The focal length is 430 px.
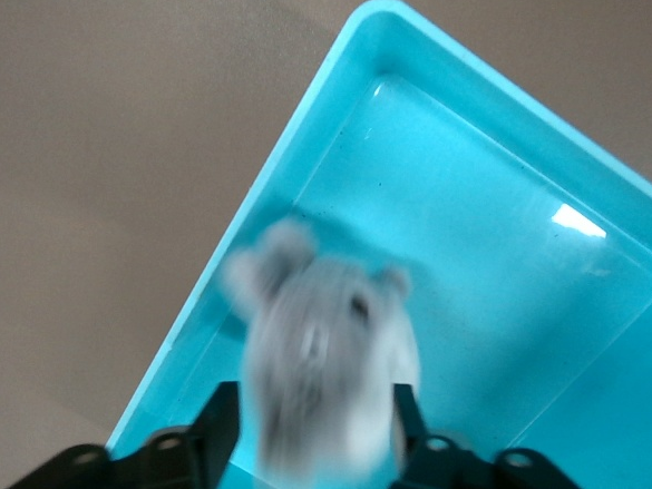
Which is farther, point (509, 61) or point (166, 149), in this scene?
point (166, 149)

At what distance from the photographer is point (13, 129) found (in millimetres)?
278

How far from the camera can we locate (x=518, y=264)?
0.867 ft

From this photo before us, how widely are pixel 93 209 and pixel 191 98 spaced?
0.330 ft

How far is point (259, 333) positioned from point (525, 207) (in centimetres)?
17.3

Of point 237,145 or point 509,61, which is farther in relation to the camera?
point 237,145

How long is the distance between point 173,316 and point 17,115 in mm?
159

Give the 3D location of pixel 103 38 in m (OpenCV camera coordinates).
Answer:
(-0.129, -0.119, 0.256)

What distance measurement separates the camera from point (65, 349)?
32.2 centimetres

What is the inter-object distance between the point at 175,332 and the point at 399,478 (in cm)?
12.6

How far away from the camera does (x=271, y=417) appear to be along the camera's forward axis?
0.582 feet

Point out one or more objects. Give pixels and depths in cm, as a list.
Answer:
- grey plush toy (321, 352): 17.8 cm

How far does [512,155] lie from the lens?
0.247m

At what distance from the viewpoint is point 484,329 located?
279 millimetres

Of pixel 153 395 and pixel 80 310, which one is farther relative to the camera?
pixel 80 310

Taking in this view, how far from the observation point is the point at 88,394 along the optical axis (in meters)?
0.332

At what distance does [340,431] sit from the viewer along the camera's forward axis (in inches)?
6.89

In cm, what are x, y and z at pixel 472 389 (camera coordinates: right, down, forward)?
(10.1, 10.1, 29.3)
